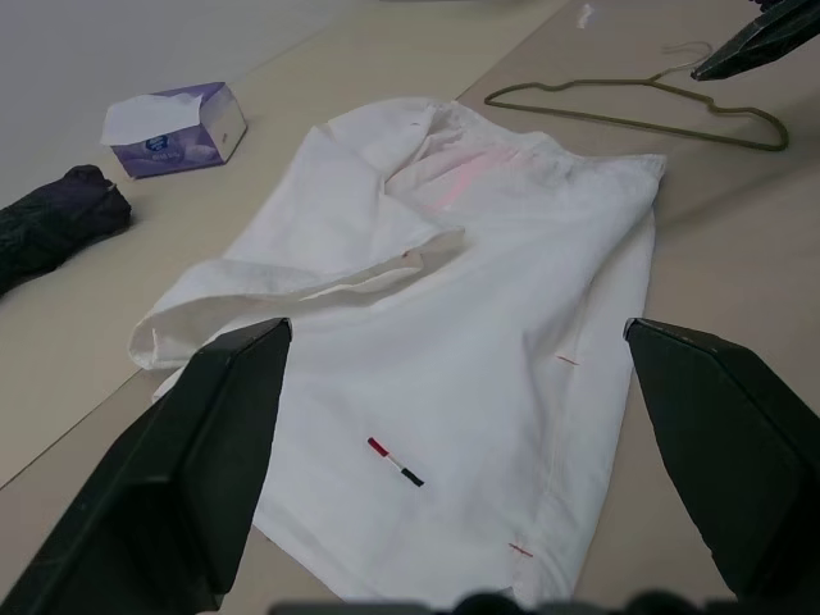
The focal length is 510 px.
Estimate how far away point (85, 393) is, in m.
0.325
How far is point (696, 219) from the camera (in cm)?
32.2
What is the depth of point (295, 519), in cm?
22.7
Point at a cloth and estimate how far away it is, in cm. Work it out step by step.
Pixel: (454, 263)
Opposite edges: (160, 299), (625, 398)
Apparent size = sqrt((625 - 160)^2 + (398 - 299)^2) = 475 px
Physical size: about 27.1 cm
Distance = focal length * physical size / apparent size = 510 * 27.1 / 475 = 29.1 cm
